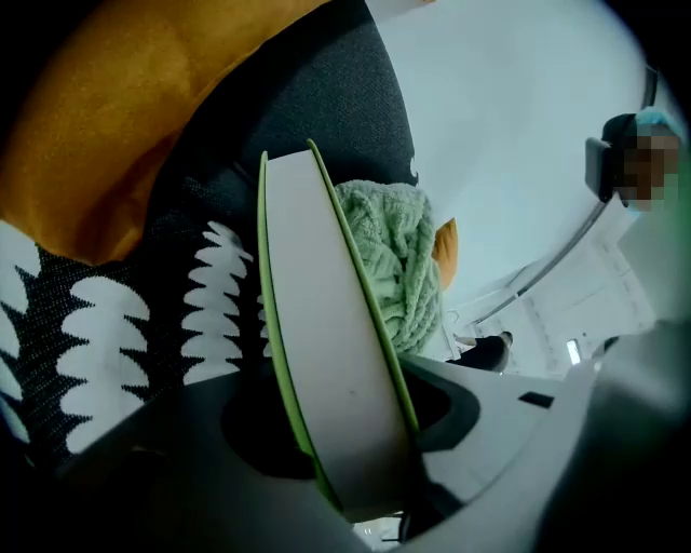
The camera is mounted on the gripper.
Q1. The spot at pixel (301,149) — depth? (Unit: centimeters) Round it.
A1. Roughly 19 cm.

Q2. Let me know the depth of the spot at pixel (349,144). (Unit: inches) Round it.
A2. Roughly 8 in.

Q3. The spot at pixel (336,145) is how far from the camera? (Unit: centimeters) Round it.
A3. Roughly 21 cm.

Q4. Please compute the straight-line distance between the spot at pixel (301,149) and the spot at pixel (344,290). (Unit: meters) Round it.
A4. Roughly 0.23 m.

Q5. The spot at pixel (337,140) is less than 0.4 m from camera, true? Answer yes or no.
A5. Yes.

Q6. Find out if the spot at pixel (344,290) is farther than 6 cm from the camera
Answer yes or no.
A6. Yes.

